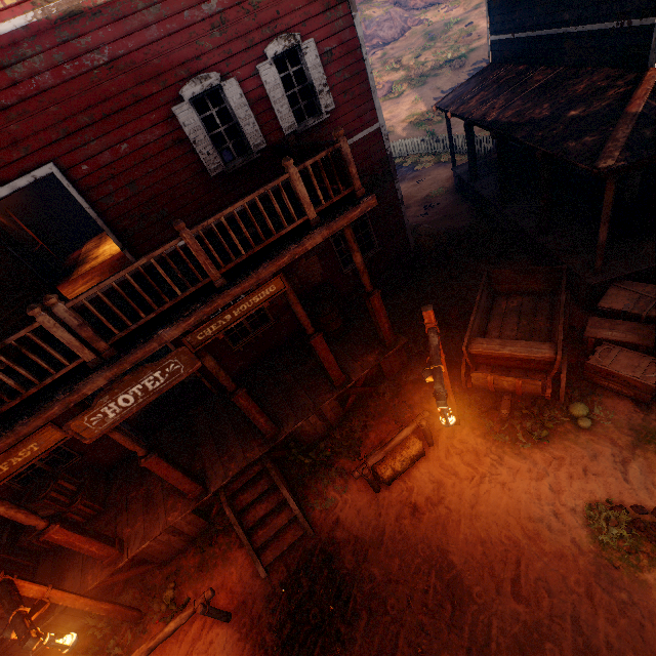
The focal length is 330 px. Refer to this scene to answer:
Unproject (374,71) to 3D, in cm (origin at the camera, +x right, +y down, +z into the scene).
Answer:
(464, -2556, 3266)

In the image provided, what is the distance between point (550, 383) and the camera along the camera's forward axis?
6.06 m

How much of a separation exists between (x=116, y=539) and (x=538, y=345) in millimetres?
9449

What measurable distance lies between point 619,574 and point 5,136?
11.9m

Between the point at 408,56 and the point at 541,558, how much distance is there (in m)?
40.0

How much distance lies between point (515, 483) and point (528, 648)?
2268 millimetres

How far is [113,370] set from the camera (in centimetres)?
483

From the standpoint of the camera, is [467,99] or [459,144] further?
[459,144]

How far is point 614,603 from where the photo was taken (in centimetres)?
457

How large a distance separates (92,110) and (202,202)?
2.34 m

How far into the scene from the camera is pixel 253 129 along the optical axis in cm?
732

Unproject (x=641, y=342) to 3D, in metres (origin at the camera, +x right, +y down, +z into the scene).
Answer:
(6.06, 0.29, 6.35)

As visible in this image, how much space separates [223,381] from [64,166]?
196 inches

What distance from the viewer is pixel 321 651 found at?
17.6 ft

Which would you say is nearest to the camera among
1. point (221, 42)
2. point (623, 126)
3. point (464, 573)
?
point (464, 573)

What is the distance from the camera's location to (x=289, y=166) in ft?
16.5

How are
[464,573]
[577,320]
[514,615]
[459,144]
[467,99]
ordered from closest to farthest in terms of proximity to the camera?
[514,615] < [464,573] < [577,320] < [467,99] < [459,144]

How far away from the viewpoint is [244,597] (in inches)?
250

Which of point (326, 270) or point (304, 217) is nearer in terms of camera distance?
point (304, 217)

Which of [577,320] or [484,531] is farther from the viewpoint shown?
[577,320]

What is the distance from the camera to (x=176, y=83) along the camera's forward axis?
6410 mm

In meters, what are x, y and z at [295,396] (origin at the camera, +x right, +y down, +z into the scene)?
(-0.82, 1.73, 8.31)

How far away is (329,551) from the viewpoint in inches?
251
